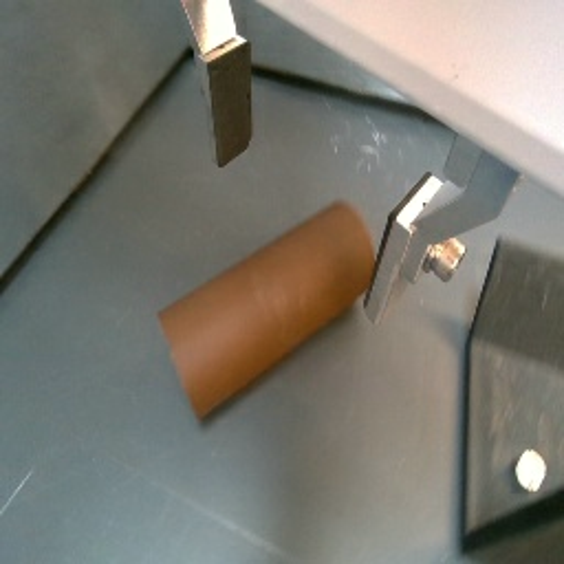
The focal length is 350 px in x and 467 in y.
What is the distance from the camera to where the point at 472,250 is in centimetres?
21.3

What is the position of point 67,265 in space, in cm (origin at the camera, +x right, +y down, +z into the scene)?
(-12.4, -0.9, 20.4)

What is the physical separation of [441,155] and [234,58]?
0.615 ft

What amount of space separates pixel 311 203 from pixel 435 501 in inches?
5.72

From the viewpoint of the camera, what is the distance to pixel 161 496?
0.15 m

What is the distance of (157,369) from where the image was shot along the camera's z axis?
175 millimetres

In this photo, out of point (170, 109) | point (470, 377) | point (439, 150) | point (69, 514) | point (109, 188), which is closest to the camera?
point (69, 514)

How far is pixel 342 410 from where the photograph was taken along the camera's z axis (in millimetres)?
166

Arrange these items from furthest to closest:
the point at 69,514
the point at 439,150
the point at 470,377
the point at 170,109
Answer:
the point at 170,109
the point at 439,150
the point at 470,377
the point at 69,514

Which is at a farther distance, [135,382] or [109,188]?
[109,188]

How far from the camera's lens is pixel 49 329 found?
0.18 meters

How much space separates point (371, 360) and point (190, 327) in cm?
9.4

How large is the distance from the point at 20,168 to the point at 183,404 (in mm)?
148

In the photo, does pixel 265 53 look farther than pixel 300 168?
Yes

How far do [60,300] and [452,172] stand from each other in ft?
0.65

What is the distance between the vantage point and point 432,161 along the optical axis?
25.2 cm

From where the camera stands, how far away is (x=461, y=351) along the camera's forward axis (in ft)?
0.59

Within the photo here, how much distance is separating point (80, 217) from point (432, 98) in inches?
8.78

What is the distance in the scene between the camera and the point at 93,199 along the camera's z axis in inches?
9.08

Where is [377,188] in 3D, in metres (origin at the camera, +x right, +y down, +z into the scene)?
(0.071, -0.050, 0.238)

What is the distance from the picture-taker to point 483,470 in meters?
0.15

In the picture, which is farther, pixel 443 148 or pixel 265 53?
pixel 265 53

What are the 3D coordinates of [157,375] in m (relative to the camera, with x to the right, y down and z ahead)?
(-0.059, 0.034, 0.173)
